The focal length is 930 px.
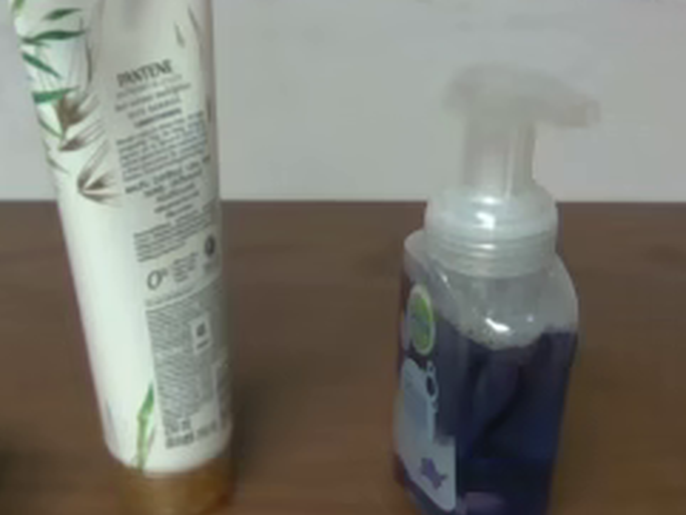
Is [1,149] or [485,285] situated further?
[1,149]

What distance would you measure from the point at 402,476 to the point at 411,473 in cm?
1.1

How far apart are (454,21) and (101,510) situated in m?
0.36

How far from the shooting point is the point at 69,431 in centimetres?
39.7

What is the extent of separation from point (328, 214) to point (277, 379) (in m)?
0.19

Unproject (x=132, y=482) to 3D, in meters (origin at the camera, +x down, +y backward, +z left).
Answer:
(0.086, -0.341, 0.080)

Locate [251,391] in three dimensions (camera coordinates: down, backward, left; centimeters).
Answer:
(6.3, -42.7, 4.3)

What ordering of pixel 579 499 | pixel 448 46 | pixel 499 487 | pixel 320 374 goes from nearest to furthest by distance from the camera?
pixel 499 487, pixel 579 499, pixel 320 374, pixel 448 46

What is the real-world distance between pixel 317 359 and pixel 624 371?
5.67 inches

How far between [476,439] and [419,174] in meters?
0.32

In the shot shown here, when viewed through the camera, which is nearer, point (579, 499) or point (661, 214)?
point (579, 499)

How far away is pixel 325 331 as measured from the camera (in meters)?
0.48

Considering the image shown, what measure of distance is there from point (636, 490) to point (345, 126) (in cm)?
30.9

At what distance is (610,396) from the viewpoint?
16.83 inches

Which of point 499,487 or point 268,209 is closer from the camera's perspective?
point 499,487

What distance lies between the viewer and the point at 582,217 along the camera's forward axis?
1.967 ft

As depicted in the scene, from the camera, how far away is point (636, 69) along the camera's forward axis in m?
0.58

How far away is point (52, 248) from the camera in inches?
22.05

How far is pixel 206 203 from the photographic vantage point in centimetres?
31.2

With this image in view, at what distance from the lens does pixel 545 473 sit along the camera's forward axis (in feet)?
1.05

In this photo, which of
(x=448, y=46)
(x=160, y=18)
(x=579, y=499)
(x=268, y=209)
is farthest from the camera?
(x=268, y=209)

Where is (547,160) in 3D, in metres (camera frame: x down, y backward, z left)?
(-0.060, -0.606, -0.127)

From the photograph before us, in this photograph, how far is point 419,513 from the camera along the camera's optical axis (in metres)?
0.35
